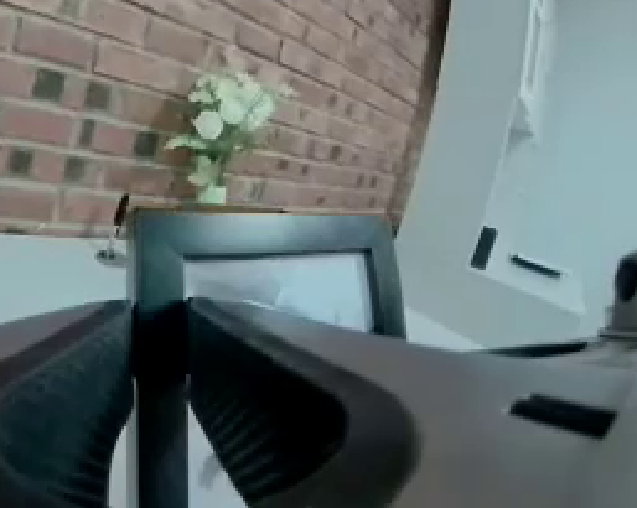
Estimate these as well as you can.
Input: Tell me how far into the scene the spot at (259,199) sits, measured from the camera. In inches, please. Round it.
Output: Approx. 32 in
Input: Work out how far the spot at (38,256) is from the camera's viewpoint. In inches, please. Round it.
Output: Approx. 16 in
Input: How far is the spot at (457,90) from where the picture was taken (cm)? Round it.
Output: Approx. 116 cm
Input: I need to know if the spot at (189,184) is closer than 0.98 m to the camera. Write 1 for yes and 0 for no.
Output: 1
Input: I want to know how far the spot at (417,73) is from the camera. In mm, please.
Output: Approx. 1199 mm
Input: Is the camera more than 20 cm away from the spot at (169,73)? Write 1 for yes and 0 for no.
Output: 1
